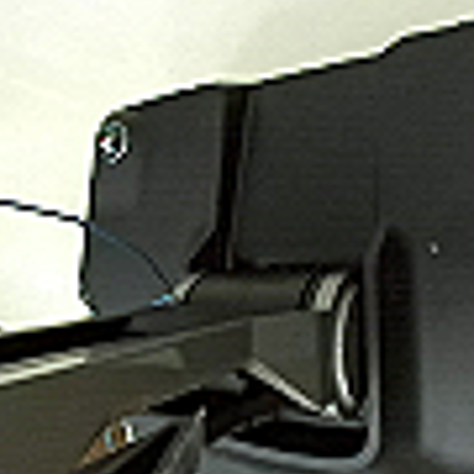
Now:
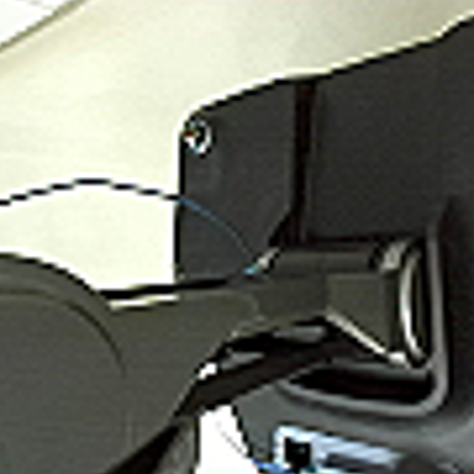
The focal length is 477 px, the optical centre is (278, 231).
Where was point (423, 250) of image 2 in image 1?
[360, 283]
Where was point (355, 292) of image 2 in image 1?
[282, 337]
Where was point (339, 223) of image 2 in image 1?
[269, 248]
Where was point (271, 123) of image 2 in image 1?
[197, 133]
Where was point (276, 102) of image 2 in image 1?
[203, 109]
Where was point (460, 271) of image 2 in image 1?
[398, 310]
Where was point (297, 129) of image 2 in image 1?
[226, 140]
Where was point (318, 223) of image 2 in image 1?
[246, 246]
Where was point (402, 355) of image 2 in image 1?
[333, 407]
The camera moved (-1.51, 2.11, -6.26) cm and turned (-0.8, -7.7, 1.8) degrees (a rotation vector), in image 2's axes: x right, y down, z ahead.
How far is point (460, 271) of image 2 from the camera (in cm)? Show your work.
In image 1: (398, 310)
Lens distortion: small
Without the rotation = (398, 310) rotated by (0.8, 7.7, -1.8) degrees = (471, 302)
Parallax in y = 302 - 271 = 31 px
Pixels from centre = 302 - 231 = 71 px
Depth = (focal length * move down - pixels from centre * move ahead) / parallax = (477 * 2.11 - 71 * (-6.26)) / 31 = (1006.47 - (-444.46)) / 31 = 1450.93 / 31 = 46.8 cm
